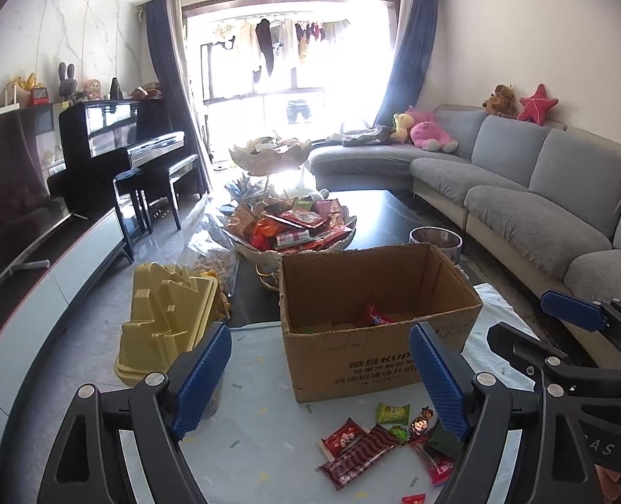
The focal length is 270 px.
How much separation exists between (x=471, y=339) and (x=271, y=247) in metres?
0.422

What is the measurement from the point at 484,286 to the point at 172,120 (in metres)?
2.778

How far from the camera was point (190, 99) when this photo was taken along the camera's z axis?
7.054 feet

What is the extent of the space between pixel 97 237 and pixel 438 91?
3277 millimetres

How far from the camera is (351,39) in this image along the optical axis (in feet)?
8.519

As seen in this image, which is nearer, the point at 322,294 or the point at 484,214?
the point at 322,294

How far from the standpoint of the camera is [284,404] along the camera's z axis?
1.067ft

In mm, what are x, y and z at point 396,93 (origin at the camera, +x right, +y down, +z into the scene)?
(869, -1639, 2303)

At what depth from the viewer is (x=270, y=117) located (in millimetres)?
3756

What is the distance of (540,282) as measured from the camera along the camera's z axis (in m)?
0.764

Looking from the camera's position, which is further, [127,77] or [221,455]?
[127,77]

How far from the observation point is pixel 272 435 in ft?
0.928

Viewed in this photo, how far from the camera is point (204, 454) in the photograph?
0.823ft

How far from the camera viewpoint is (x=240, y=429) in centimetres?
28.9

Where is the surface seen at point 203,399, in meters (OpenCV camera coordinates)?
(-0.039, 0.053, 0.081)

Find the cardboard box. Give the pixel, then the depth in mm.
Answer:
[366, 306], 432 mm

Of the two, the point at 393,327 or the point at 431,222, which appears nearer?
the point at 393,327

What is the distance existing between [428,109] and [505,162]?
1.370 metres
